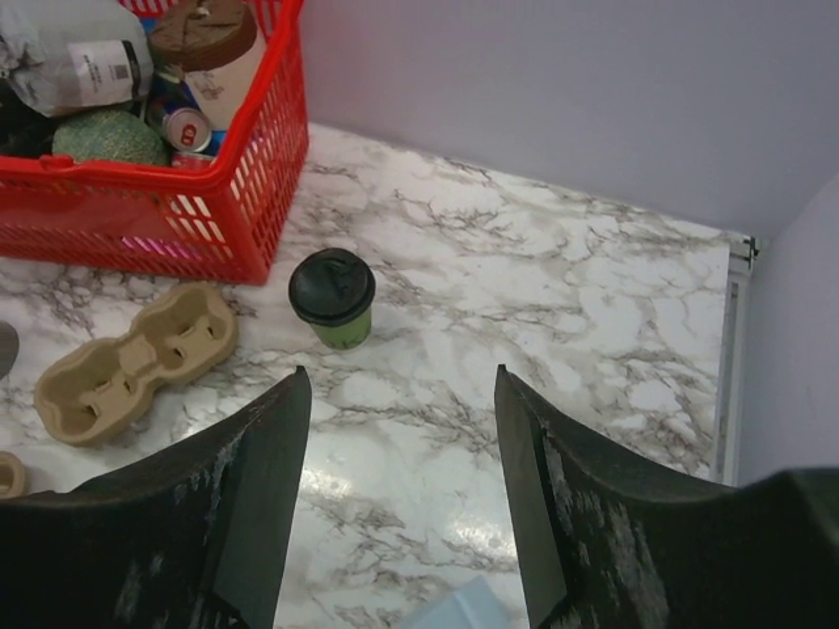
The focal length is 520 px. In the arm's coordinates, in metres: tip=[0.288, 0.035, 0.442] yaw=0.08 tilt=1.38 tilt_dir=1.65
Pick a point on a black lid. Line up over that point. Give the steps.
Black lid: pixel (333, 282)
Where the gripper would land: (420, 540)
Offset right in the image ≈ -0.086 m
Offset up in the image ≈ 0.236 m
Image right, in the arm's axes = (cos(yaw), sin(yaw)) = (cos(0.08), sin(0.08)) = (0.997, 0.080)
Image up, in the arm's axes = (-sin(yaw), cos(yaw)) = (-0.080, 0.997)
Move = offset right × image right + offset up × image up = -0.086 × (0.997, 0.080) + 0.236 × (-0.080, 0.997) = (-0.105, 0.228) m
Goal = tip + move = (0.288, 0.035) + (-0.105, 0.228) = (0.183, 0.263) m
Distance to move = √((-0.105)² + 0.228²) = 0.251 m
Lined up already (within 0.02 m)? 0.251 ≥ 0.02, so no
